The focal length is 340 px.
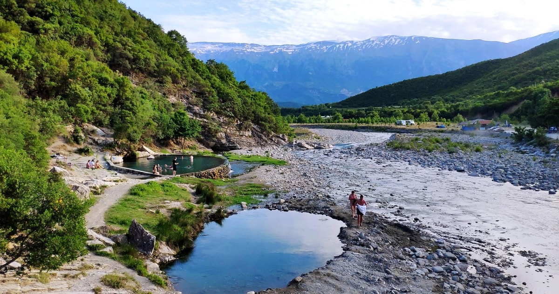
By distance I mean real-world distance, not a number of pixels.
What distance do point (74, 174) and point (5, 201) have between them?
19.5 m

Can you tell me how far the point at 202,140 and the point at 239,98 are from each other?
18.6 metres

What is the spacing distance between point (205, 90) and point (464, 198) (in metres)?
57.2

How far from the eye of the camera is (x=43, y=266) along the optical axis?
9.45 m

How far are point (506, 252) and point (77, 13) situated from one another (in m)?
72.9

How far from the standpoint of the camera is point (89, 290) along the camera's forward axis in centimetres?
1053

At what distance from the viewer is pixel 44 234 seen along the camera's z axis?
9.52m

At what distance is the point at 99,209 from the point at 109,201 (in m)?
1.83

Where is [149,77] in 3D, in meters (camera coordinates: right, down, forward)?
(-25.09, -13.42, 66.44)

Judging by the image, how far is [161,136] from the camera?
5062 centimetres

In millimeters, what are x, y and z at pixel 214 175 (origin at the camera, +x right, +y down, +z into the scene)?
(-6442, 2774, 33938)

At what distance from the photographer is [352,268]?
13.9 m

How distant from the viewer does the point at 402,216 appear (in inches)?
808

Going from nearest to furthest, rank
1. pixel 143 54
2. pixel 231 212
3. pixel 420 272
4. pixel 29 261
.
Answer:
pixel 29 261
pixel 420 272
pixel 231 212
pixel 143 54

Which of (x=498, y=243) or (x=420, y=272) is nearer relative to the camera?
(x=420, y=272)

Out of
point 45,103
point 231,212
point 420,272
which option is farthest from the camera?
point 45,103

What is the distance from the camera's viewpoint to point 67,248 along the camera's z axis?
9656 millimetres

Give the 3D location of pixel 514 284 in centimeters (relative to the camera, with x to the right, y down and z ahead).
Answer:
(833, 486, 1220)

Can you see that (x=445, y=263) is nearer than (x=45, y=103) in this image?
Yes

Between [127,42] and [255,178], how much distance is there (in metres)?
47.7

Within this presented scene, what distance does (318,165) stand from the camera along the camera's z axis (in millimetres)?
42281

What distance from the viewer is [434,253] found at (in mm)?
14648

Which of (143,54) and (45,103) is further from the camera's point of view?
(143,54)
